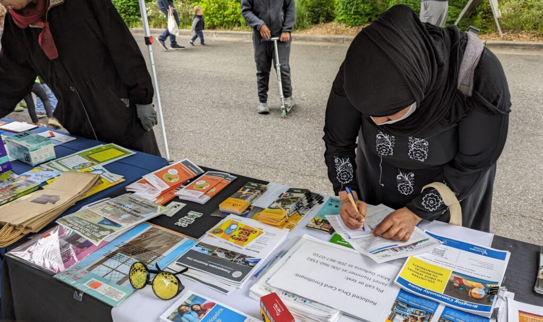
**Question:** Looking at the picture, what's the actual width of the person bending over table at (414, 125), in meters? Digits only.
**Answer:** 0.52

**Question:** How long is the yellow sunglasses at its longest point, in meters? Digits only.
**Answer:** 0.15

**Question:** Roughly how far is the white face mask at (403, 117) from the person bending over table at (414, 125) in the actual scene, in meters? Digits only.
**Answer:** 0.06

